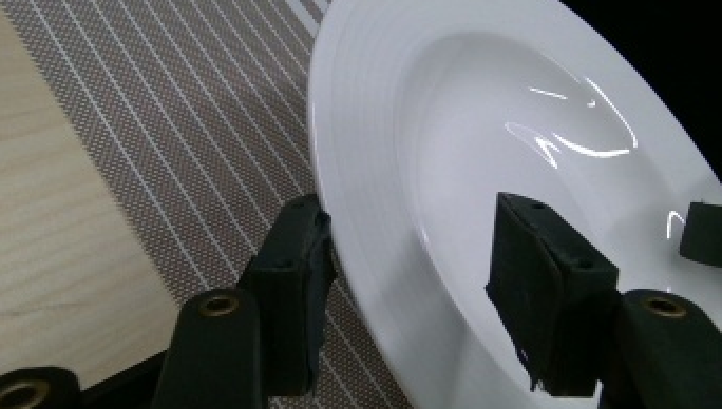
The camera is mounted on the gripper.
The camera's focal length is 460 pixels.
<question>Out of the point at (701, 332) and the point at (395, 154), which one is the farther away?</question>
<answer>The point at (395, 154).</answer>
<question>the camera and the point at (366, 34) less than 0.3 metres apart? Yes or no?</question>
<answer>Yes.</answer>
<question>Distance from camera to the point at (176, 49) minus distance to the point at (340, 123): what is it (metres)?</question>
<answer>Roughly 0.130 metres.</answer>
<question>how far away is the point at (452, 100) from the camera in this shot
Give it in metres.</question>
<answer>Roughly 0.180 metres.</answer>
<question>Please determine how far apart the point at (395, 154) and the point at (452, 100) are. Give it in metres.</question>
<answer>Roughly 0.067 metres.</answer>
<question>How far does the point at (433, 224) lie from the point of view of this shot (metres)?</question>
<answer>Roughly 0.154 metres.</answer>
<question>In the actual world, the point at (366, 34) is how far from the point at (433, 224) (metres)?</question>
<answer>Roughly 0.064 metres.</answer>
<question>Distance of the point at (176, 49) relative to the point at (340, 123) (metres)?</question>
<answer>Roughly 0.170 metres.</answer>
